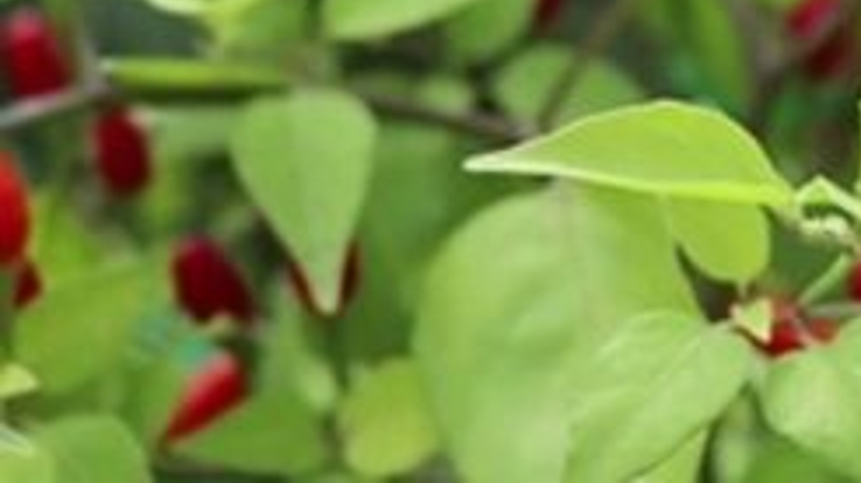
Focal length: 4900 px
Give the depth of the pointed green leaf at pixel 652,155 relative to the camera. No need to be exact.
18 inches.
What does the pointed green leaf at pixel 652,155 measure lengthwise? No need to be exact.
1 inch.
